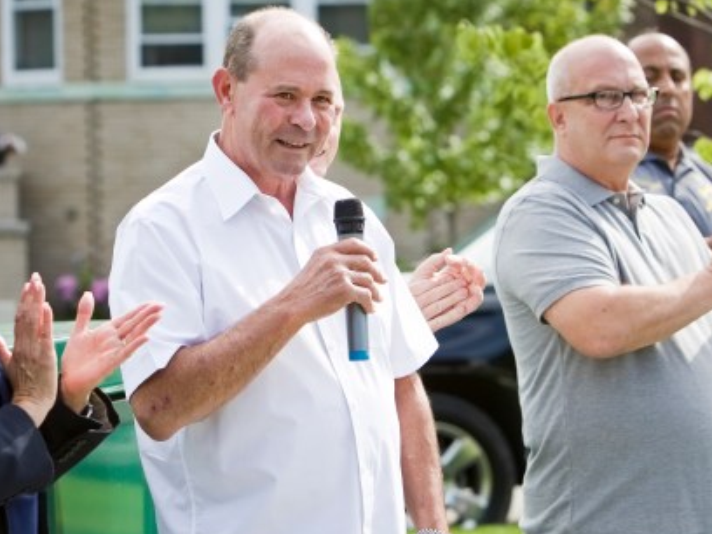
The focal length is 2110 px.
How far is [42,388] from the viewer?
3.68 meters

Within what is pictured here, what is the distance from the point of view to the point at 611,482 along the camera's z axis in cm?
471

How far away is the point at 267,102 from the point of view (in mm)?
4071

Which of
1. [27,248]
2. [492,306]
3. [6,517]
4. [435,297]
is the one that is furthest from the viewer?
[27,248]

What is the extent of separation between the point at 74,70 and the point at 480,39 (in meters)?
17.9

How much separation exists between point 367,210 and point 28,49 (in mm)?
21677

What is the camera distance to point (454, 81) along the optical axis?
20.3 meters

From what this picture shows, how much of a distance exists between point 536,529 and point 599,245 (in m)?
0.67

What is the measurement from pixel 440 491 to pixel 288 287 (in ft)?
2.45

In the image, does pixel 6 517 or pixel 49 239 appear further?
pixel 49 239

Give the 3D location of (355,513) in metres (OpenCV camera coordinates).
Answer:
(0.00, 0.47, 4.01)

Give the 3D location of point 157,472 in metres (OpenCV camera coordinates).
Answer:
(-0.39, 0.40, 4.10)

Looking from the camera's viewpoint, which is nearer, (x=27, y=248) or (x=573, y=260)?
(x=573, y=260)

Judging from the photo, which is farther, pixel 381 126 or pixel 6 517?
pixel 381 126

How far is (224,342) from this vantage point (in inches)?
152

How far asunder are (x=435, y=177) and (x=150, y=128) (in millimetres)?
5943

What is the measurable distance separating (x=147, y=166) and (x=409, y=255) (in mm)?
3308

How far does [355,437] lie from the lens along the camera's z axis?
4.00 meters

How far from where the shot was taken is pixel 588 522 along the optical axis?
15.5 feet

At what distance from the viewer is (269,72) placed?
4.07 meters

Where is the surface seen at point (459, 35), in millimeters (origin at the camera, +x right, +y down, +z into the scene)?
(368, -819, 7506)

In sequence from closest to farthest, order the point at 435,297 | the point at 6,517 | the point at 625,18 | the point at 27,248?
1. the point at 6,517
2. the point at 435,297
3. the point at 625,18
4. the point at 27,248

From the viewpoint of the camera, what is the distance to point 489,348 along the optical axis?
10.3 m
